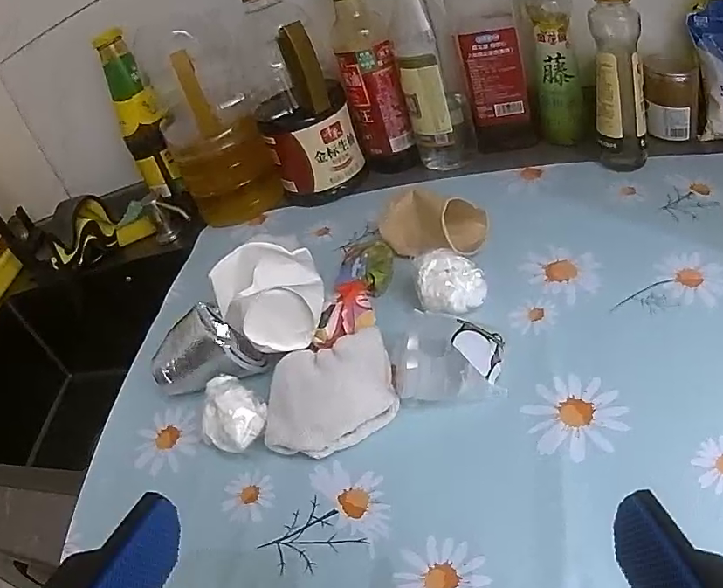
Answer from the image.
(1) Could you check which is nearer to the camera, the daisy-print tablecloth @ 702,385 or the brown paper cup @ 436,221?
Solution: The closer one is the daisy-print tablecloth.
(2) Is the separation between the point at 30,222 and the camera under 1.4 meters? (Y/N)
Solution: Y
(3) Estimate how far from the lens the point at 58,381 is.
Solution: The camera is 80.0 centimeters from the point at 58,381.
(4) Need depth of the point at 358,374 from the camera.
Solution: Roughly 34.1 centimeters.
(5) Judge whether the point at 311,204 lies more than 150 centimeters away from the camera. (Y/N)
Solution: N
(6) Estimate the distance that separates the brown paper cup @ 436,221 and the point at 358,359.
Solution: About 13.4 centimeters, straight-line.
